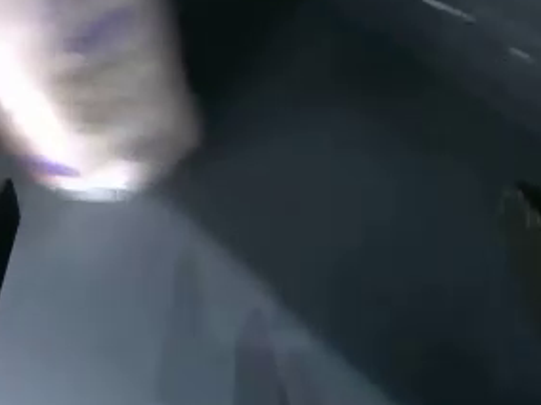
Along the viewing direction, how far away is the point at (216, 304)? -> 275 mm.
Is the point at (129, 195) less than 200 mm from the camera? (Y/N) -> N.
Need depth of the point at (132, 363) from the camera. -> I'd estimate 260 mm.
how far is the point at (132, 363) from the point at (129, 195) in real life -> Close to 81 mm.
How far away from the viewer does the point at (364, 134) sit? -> Maybe 317 mm.
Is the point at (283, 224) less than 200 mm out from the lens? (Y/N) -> N.
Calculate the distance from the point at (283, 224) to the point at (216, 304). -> Estimated: 49 mm.
